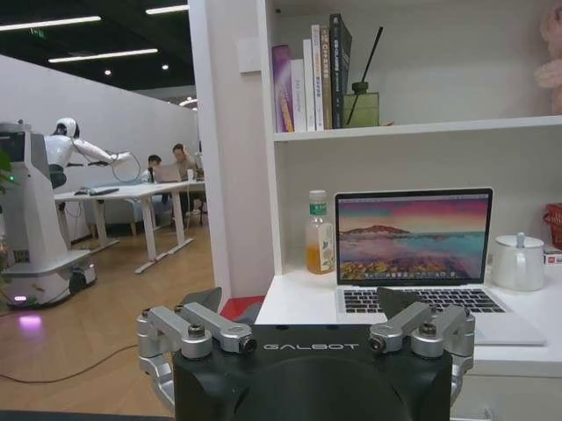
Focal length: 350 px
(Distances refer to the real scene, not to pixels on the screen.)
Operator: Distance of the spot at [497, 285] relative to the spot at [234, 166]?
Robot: 0.76 meters.
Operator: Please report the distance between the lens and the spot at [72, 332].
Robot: 2.18 meters.
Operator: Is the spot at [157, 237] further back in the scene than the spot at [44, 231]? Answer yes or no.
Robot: Yes.
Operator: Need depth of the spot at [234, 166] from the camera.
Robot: 1.07 meters.
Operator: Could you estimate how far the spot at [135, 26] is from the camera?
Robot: 5.37 meters.
